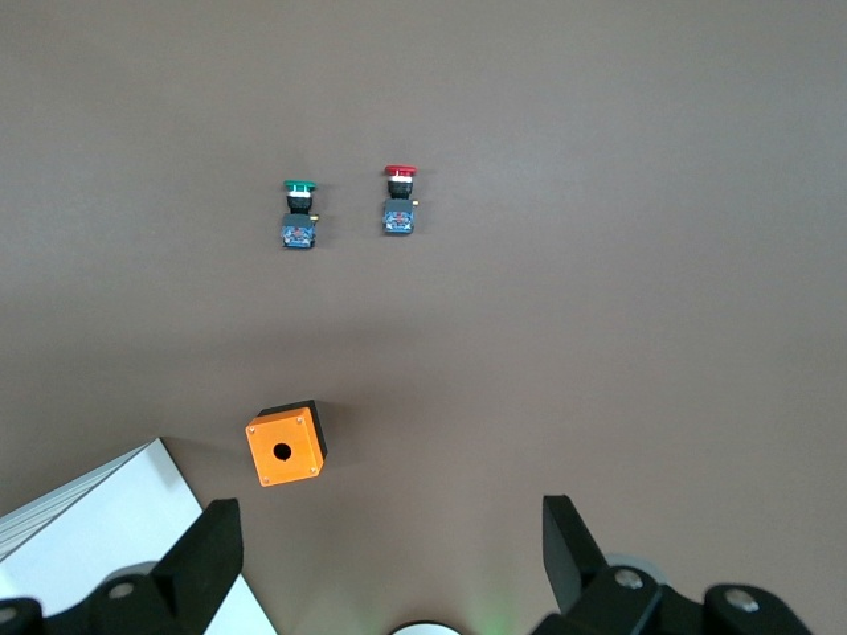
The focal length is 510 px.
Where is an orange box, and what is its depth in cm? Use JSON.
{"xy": [286, 442], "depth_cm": 61.1}
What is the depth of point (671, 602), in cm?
10.2
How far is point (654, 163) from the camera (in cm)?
62.0
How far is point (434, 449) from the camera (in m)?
0.679
